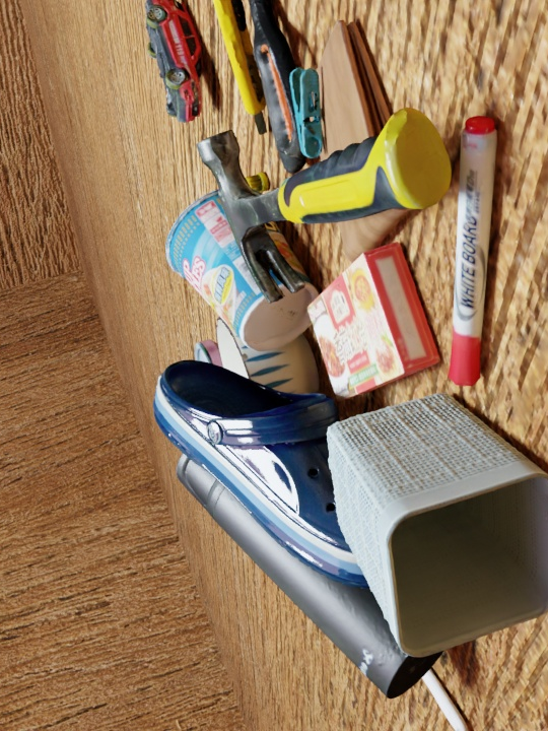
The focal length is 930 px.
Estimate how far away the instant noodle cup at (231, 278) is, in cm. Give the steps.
Edges: (178, 216), (299, 335)
Physical span across the view ≈ 13.6 cm
Apparent span = √((299 − 178)² + (335 − 216)²) = 170 px
Distance from the camera = focal length × physical span ÷ apparent span = 930 × 13.6 ÷ 170 = 74.4 cm
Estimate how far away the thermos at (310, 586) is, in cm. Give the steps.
Edges: (178, 460), (419, 682)
Physical span across the view ≈ 25.0 cm
Apparent span = √((419 − 178)² + (682 − 460)²) = 328 px
Distance from the camera = focal length × physical span ÷ apparent span = 930 × 25.0 ÷ 328 = 70.9 cm
